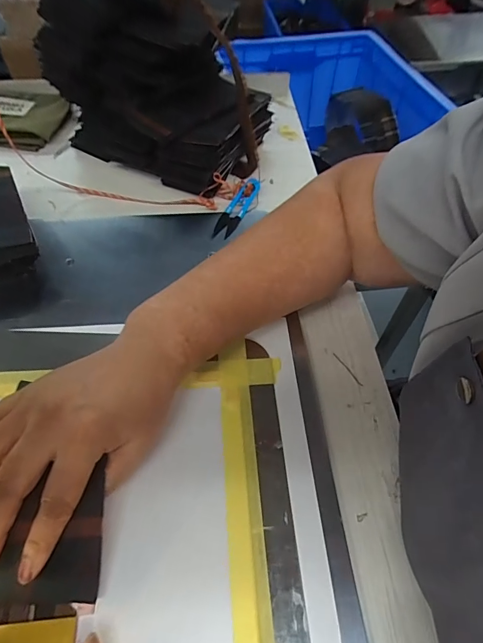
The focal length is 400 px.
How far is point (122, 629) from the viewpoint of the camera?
238mm

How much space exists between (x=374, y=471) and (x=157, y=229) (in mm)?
318

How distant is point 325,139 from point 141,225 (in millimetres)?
707

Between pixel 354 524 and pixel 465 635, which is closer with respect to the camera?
pixel 465 635

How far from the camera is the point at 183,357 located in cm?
27.9

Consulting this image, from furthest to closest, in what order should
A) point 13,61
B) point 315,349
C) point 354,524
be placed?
point 13,61 > point 315,349 > point 354,524

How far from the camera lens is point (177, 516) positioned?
0.903ft

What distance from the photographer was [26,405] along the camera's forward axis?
25.0 cm

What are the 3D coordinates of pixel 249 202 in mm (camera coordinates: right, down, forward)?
(10, -145, 481)

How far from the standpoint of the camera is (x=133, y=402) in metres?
0.253

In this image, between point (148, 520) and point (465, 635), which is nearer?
point (465, 635)

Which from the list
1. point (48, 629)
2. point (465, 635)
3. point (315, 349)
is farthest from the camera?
point (315, 349)

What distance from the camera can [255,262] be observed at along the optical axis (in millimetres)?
306

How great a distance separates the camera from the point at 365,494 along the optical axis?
0.962 ft

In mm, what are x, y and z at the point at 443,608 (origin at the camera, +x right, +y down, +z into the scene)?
(100, 143, 197)

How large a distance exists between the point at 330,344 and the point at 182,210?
0.783 ft

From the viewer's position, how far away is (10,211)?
39.4 cm

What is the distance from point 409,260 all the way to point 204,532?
23.9 cm

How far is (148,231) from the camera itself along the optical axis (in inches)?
16.87

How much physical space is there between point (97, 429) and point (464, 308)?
22.7 cm

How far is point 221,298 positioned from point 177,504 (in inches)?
5.88

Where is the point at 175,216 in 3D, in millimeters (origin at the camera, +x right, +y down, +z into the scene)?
(-76, -122, 460)

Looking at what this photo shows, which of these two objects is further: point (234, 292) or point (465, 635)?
point (234, 292)
